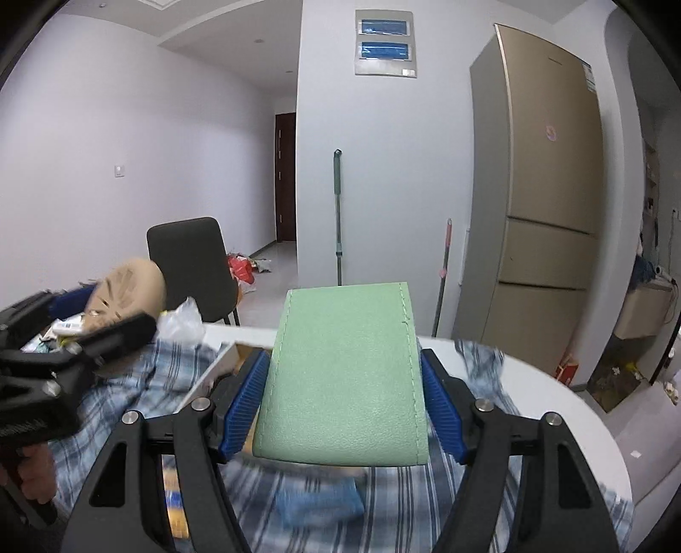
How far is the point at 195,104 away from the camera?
1789 mm

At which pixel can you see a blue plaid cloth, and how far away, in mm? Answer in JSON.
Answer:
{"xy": [383, 502], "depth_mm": 204}

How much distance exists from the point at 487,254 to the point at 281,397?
3.674 feet

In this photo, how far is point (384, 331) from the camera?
0.120 metres

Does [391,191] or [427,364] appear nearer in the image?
[427,364]

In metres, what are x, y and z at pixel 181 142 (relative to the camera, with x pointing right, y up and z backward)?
(-1.412, 1.270, -1.773)

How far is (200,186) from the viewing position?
7.266 feet

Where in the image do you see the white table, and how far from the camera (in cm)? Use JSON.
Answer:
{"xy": [553, 383], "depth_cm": 34.0}

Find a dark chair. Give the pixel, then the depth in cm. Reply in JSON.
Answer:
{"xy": [194, 268], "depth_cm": 102.0}

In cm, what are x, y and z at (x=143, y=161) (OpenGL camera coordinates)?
(-148.8, 93.7, -140.7)

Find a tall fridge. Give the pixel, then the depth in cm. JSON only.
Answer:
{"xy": [549, 192], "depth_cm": 68.7}

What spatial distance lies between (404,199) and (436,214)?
0.626 ft

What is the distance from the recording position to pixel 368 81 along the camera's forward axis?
1.066 metres

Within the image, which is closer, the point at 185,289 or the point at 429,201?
the point at 185,289

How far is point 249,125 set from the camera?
2875 millimetres

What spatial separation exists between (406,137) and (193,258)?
1.177 metres

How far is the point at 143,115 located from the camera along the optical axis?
49.21 inches

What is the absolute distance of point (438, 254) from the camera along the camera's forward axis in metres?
1.348

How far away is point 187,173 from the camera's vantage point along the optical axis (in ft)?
6.460

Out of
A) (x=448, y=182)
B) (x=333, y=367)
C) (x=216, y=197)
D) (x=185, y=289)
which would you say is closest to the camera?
(x=333, y=367)

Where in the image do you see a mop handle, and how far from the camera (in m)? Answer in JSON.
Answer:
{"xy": [337, 213], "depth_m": 1.347}
